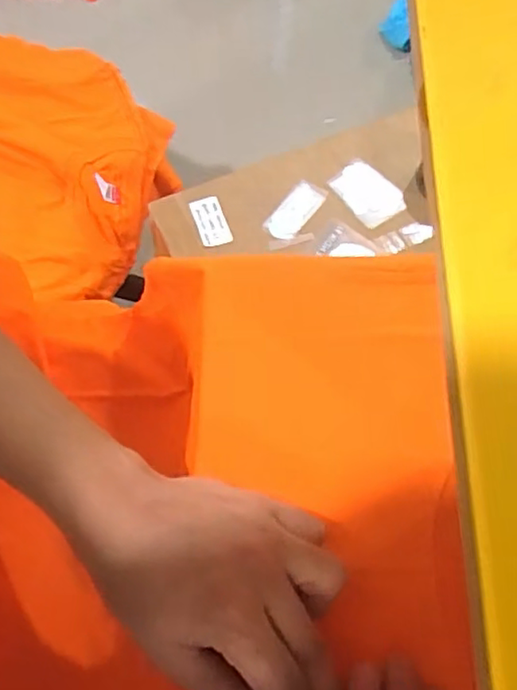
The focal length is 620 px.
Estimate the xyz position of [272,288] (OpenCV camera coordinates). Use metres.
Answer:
(0.009, -0.037, 0.403)

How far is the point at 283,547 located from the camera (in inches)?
12.36

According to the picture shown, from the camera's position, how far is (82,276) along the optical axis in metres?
0.822

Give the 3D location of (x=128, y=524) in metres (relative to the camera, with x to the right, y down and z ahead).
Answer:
(-0.064, 0.088, 0.311)

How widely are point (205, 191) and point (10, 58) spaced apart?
396mm

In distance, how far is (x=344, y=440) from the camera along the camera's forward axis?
38.0 centimetres

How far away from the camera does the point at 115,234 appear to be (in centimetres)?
85.2

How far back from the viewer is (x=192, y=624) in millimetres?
282

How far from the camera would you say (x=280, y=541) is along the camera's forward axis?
12.41 inches

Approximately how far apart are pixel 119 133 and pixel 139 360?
0.478 metres

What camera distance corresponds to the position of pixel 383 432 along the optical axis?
0.384m

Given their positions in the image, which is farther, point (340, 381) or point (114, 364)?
point (114, 364)

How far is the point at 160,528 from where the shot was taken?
312 millimetres

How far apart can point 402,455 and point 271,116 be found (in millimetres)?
2078

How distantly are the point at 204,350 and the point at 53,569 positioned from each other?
8.18 inches

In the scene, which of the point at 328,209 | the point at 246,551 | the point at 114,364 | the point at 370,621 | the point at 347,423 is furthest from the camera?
the point at 328,209

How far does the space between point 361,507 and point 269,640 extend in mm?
101

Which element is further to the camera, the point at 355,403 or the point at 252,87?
the point at 252,87

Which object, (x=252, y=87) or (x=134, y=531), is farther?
(x=252, y=87)

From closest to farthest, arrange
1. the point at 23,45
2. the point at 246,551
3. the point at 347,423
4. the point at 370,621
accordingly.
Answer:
the point at 246,551
the point at 370,621
the point at 347,423
the point at 23,45

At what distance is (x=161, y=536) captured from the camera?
1.013ft

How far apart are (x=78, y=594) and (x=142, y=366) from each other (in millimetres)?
171

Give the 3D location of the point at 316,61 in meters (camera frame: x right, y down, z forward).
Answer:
(0.189, -0.913, 1.947)
